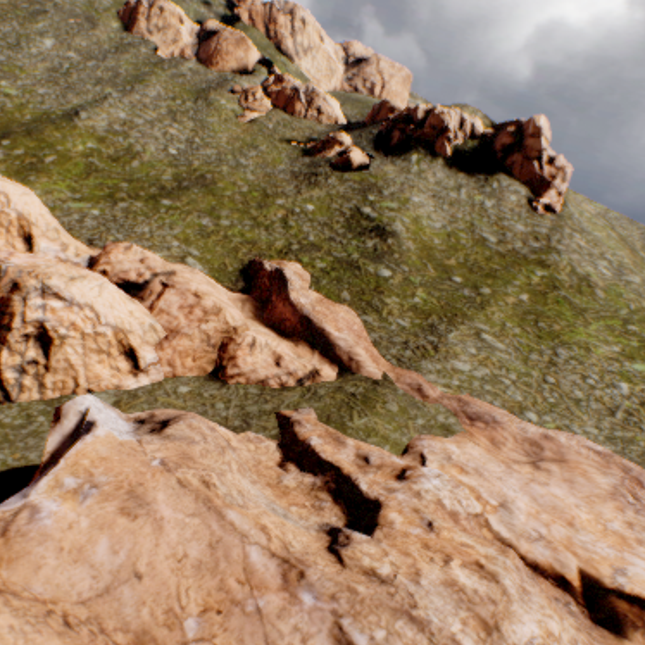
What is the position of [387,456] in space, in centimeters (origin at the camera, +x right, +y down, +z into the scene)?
(317, 672, 2696)

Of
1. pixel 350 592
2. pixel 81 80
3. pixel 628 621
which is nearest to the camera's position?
pixel 350 592

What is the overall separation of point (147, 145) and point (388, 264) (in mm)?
35529

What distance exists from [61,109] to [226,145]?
67.5 ft

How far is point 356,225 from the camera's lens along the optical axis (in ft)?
187

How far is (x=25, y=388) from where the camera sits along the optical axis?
30.1 metres

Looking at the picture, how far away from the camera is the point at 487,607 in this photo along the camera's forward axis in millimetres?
16248

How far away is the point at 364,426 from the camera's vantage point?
30.6m

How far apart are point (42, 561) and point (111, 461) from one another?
4.32 meters

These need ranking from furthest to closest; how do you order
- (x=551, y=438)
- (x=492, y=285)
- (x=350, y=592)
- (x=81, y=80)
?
(x=81, y=80)
(x=492, y=285)
(x=551, y=438)
(x=350, y=592)

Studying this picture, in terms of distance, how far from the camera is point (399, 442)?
98.8 feet

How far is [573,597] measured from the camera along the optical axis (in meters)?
20.7

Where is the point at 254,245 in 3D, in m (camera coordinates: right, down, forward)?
(-6.45, -6.85, 52.28)

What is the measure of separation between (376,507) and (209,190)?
153 ft

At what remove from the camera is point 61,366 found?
31.1 meters

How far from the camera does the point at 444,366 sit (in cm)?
3787

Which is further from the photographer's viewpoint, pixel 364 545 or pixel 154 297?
pixel 154 297

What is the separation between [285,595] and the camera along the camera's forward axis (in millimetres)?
15749

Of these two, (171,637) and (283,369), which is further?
(283,369)

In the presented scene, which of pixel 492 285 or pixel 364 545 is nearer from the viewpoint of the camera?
pixel 364 545

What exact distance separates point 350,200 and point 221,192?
1385 centimetres

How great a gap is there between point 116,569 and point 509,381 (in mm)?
29178

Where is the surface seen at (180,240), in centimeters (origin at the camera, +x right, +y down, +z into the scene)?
(-1284, -707, 5003)
